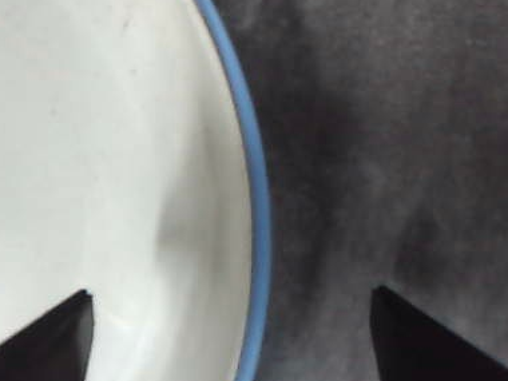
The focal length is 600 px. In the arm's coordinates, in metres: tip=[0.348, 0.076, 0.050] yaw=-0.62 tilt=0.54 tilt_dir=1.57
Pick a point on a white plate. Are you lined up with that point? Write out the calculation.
White plate: at (27, 131)
Where the gripper would land: (235, 308)
Gap right in the image: about -0.058 m
Gap up in the image: about 0.038 m
Image right, in the arm's axes = (cos(yaw), sin(yaw)) = (cos(-0.62), sin(-0.62)) = (0.814, -0.581)
Image up, in the arm's axes = (-sin(yaw), cos(yaw)) = (0.581, 0.814)
Move = gap right * image right + gap up * image up = -0.058 * (0.814, -0.581) + 0.038 * (0.581, 0.814) = (-0.025, 0.065) m
Goal = tip + move = (0.348, 0.076) + (-0.025, 0.065) = (0.323, 0.141) m
Length of the move = sqrt((-0.025)^2 + 0.065^2) = 0.070 m
Lined up (within 0.02 m)? 0.070 >= 0.02, so no
